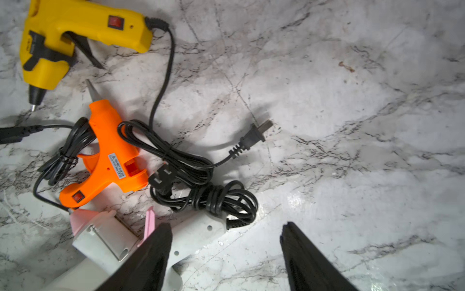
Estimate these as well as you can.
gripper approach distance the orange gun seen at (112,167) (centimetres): 9.0
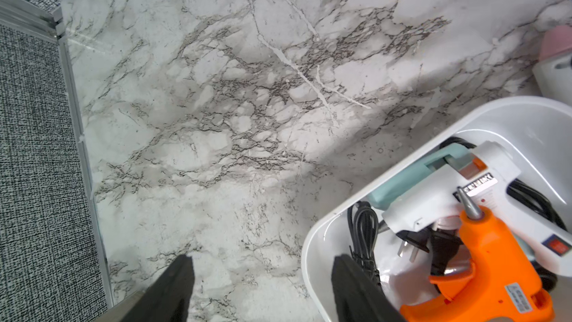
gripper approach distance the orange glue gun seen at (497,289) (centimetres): 4.3
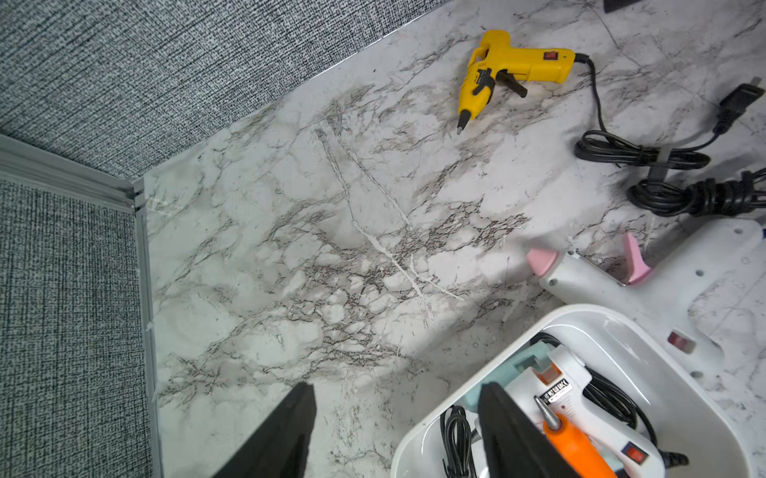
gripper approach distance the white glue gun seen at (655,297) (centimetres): 12.1
